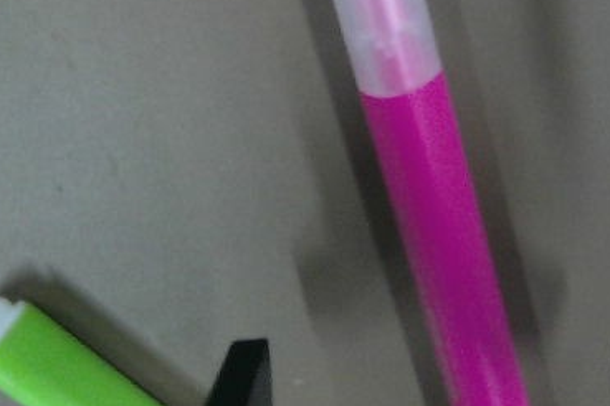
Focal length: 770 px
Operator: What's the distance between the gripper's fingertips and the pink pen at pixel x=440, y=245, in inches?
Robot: 1.3
